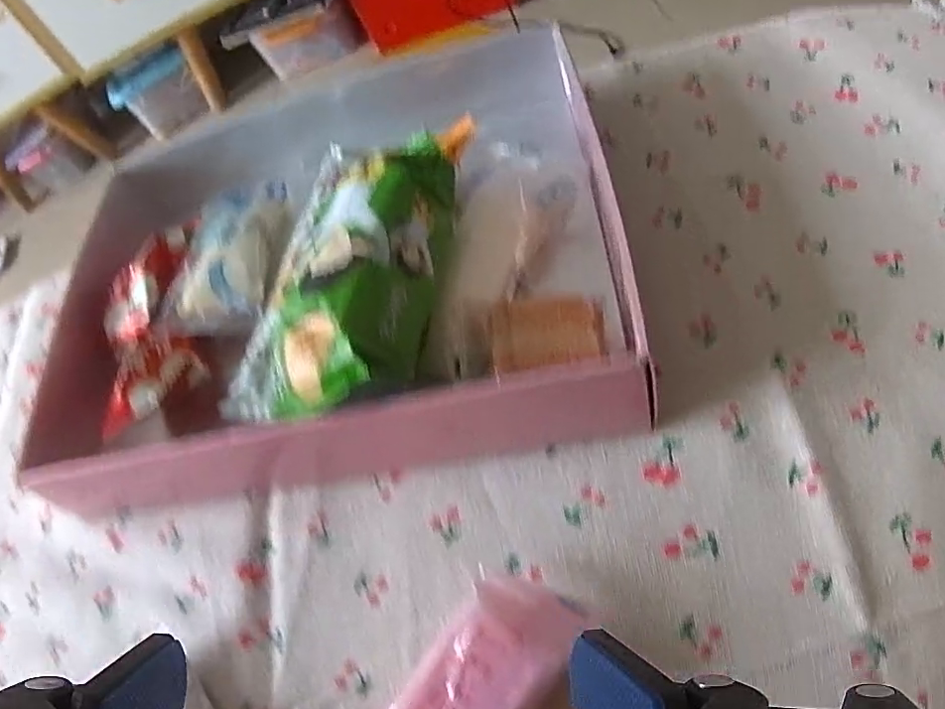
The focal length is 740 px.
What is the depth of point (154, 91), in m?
1.05
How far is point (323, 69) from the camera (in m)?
1.02
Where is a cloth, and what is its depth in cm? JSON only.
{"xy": [903, 473], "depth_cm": 19.3}
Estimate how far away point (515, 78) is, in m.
0.32
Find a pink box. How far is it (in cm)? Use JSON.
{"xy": [523, 96], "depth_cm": 32.3}
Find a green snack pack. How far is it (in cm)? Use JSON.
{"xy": [357, 302], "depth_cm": 23.3}
